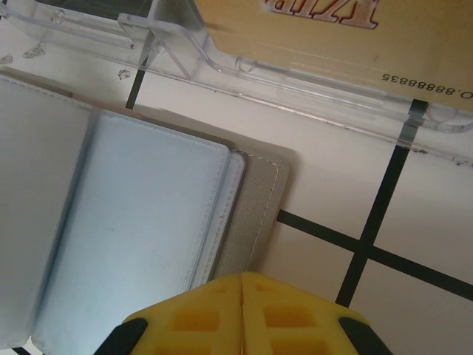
Q1. Where do I need to move, side to side and up and down, to be pointing at the pale VIP credit card at (403, 47), in inches? Leave out the unit. Count left and down as positive.
A1. [-1.4, -2.8]

Q2. I want to know how far the pale VIP credit card at (403, 47) is from the camera. In inches, please. Leave out the unit.
A2. 2.6

